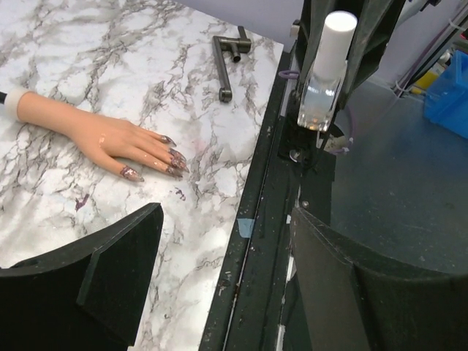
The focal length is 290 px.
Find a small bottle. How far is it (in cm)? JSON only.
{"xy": [327, 73], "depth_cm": 15.7}
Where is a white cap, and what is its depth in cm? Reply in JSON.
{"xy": [340, 25], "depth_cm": 13.6}
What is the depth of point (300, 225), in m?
0.128
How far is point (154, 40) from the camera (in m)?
0.614
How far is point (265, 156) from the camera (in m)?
0.517
